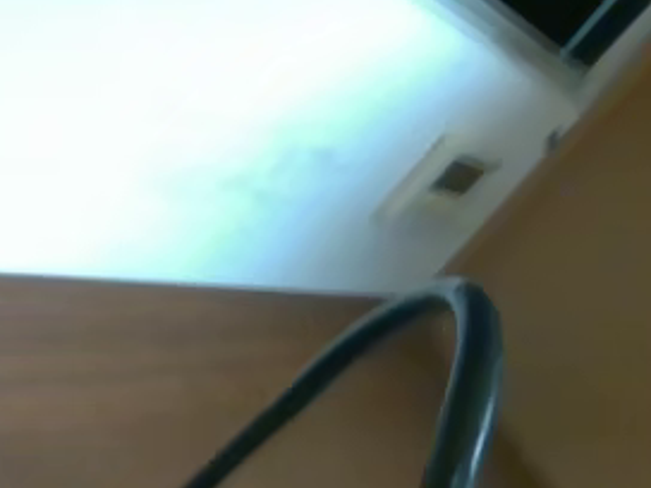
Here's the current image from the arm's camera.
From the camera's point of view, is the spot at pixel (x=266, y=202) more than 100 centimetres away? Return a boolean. false
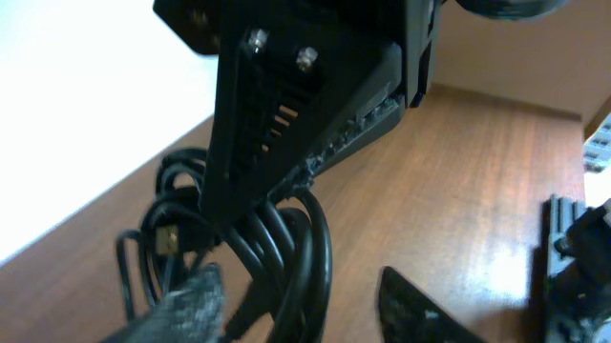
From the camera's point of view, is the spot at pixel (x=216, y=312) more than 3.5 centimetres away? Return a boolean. true
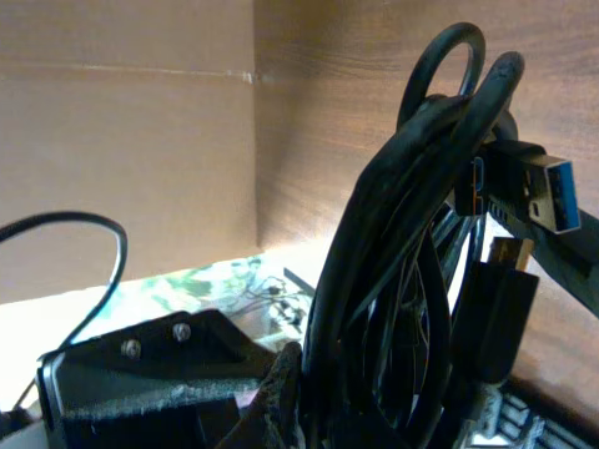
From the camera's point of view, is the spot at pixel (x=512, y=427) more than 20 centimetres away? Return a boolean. true
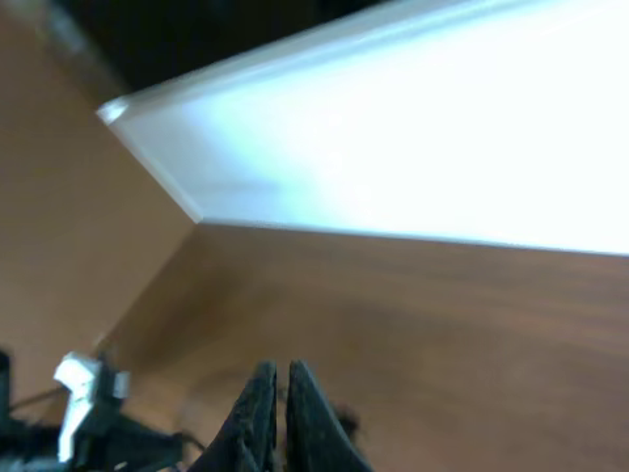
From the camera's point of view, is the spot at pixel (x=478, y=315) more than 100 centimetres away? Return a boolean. false
